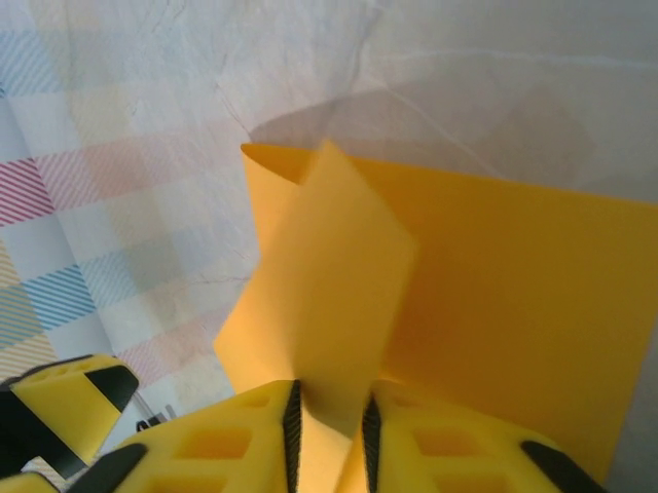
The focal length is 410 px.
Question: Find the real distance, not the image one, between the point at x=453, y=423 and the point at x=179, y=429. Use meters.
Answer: 0.047 meters

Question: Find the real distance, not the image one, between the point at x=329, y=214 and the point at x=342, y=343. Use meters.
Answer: 0.026 meters

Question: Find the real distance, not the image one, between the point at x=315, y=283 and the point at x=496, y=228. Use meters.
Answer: 0.038 meters

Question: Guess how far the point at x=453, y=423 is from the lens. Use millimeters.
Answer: 69 millimeters

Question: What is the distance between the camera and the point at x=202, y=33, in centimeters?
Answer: 11.0 centimeters

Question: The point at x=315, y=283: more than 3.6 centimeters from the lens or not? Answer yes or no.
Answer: yes

